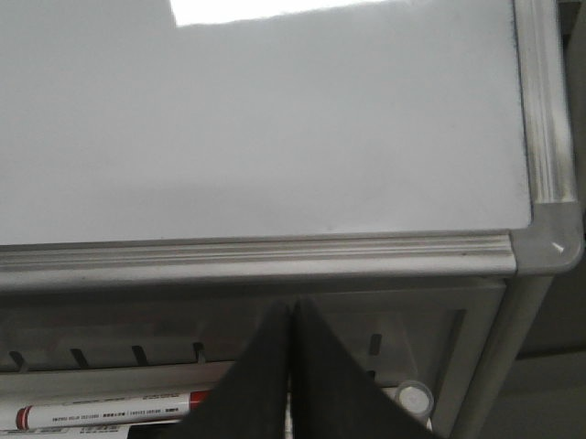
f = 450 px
how far is the spot at 482,250 from the spot at 296,240 in real life
Roughly is fine.

About 3 in

Give me the difference in range between the spot at 167,423 and the spot at 482,250, the first being farther. Roughly is fine.

About 4 in

Check whether the distance from the camera to the spot at 132,228 is below 5 in. True or false?

False

does the camera sit more than 20 in from the spot at 296,240
True or false?

False

Estimate the camera's range to the spot at 179,172. Roughly is fine.

About 8 in

What depth does the camera see the spot at 200,252 at? Roughly is fine.

About 8 in

Estimate how far from the lens the spot at 189,90 is. Roughly is fine.

About 8 in

Length of the straight line joining the spot at 167,423 and the spot at 200,252? Roughly is fine.

About 6 in

